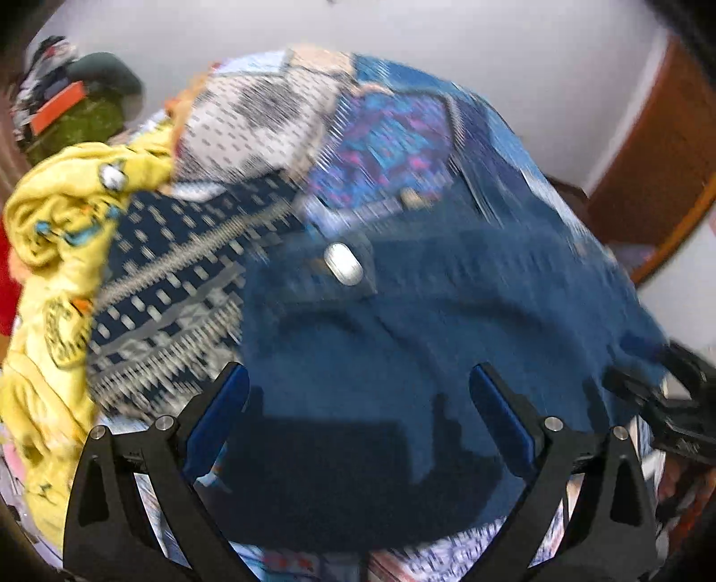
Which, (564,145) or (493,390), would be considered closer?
(493,390)

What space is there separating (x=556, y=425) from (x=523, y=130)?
5.536ft

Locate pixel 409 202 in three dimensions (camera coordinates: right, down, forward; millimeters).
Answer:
(57, -97, 285)

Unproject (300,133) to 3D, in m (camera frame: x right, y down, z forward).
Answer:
(-0.087, -0.243, 0.365)

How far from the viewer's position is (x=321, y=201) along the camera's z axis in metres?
0.30

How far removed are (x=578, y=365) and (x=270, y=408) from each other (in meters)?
0.22

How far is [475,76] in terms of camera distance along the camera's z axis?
2.938 feet

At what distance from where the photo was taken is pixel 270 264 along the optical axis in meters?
0.19

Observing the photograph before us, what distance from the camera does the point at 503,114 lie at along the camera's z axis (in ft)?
3.52

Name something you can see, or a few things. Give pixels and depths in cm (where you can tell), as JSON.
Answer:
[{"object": "rumpled yellow garment", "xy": [58, 233]}, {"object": "round metal button", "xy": [343, 264], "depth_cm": 18.0}, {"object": "navy cloth", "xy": [179, 287], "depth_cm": 21.0}]

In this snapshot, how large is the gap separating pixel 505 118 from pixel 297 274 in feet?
5.01

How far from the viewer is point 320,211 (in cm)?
29.4

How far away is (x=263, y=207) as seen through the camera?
0.29m

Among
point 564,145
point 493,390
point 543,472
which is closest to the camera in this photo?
point 543,472

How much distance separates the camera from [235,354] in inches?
7.77

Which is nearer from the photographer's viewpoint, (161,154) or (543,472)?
(543,472)

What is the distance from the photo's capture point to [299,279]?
19.0cm

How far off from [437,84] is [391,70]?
103 millimetres
